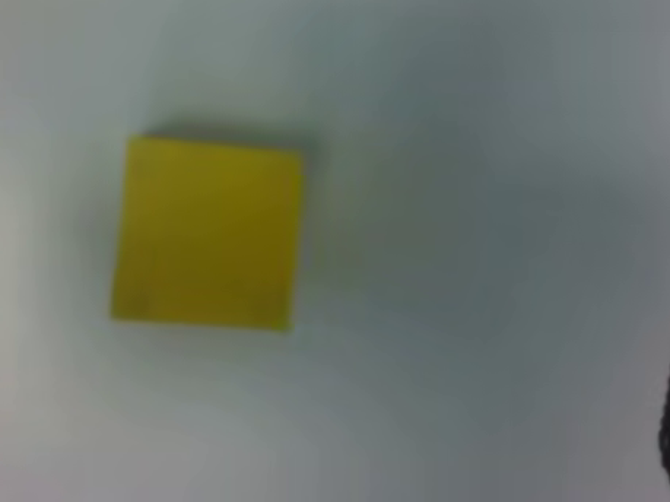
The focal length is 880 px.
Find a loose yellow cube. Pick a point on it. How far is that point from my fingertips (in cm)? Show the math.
Where the fingertips would meet: at (302, 383), depth ≈ 12.0 cm
Loose yellow cube: at (209, 231), depth ≈ 18.6 cm
Forward = object depth - fingertip depth = 18.6 - 12.0 = 6.6 cm
Right of the fingertips ≈ -1.7 cm
Down from the fingertips ≈ -1.5 cm
Straight-line distance = sqrt(forward^2 + right^2 + down^2) = sqrt(6.6^2 + (-1.7)^2 + (-1.5)^2) = 7.0 cm
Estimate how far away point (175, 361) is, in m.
0.225
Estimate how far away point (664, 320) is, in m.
0.241
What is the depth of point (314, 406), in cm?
22.9
